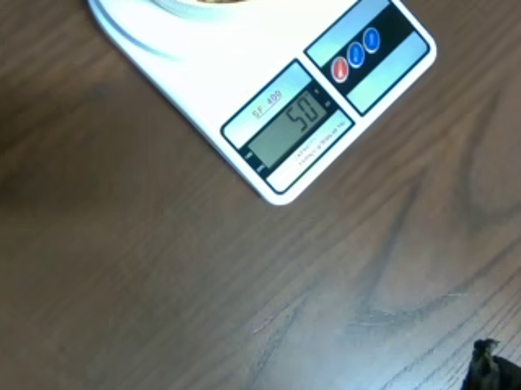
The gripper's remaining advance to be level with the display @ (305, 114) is 24.7 centimeters.
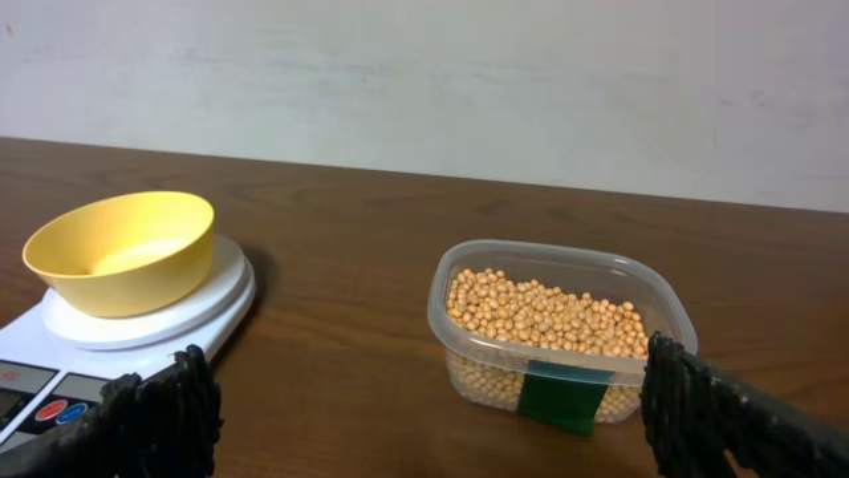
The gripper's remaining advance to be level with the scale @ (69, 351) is 16.0 centimeters.
